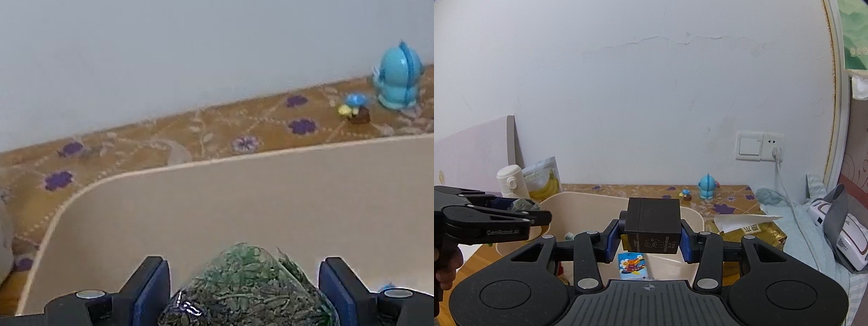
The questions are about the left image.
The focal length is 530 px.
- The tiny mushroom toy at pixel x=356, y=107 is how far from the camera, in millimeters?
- That's 520 mm.
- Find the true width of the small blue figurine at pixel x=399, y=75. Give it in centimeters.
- Somewhere near 4.6 cm.
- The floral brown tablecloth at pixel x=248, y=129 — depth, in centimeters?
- Depth: 53.7 cm.
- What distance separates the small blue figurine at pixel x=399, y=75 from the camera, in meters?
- It's about 0.520 m away.
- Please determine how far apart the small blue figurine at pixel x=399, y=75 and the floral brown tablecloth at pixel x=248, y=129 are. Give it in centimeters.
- Around 16.3 cm, point to point.
